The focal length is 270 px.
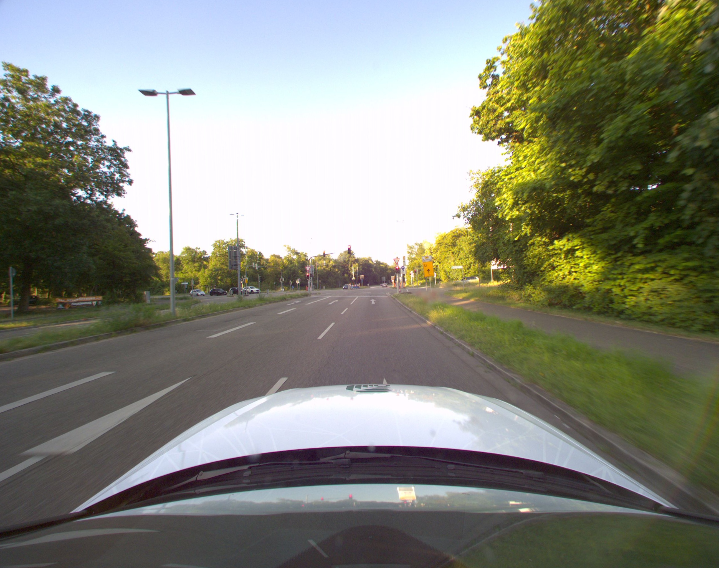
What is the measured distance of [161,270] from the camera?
29.4 metres

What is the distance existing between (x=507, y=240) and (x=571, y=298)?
4730 mm

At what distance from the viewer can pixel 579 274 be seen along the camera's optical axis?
10.2 m

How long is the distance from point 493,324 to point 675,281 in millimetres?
4638

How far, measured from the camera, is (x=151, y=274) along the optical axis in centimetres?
2950

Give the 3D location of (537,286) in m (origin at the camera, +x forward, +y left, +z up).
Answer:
(12.90, -8.31, -0.20)

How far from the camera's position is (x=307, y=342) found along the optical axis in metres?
7.03

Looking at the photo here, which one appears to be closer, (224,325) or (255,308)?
(224,325)

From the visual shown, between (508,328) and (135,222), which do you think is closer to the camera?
(508,328)

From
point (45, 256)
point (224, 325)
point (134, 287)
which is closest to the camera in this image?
point (224, 325)

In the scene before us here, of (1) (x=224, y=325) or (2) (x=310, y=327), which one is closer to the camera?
(2) (x=310, y=327)

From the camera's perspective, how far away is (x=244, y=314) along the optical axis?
538 inches

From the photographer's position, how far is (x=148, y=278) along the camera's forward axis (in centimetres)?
2944

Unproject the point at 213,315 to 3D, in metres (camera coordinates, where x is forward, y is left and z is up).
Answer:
(13.57, 7.62, -1.65)

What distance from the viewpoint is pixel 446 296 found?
72.4 ft

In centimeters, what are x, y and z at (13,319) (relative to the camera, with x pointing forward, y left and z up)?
(1715, 2238, -233)

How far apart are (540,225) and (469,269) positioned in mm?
55258

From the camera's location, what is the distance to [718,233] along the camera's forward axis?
5.65 meters

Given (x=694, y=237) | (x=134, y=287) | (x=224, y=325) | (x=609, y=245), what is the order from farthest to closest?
(x=134, y=287) → (x=224, y=325) → (x=609, y=245) → (x=694, y=237)

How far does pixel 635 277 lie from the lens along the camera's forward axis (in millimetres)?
7606

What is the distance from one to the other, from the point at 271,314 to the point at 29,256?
19201 mm

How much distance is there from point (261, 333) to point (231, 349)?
2040 mm

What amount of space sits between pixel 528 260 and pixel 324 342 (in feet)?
35.4
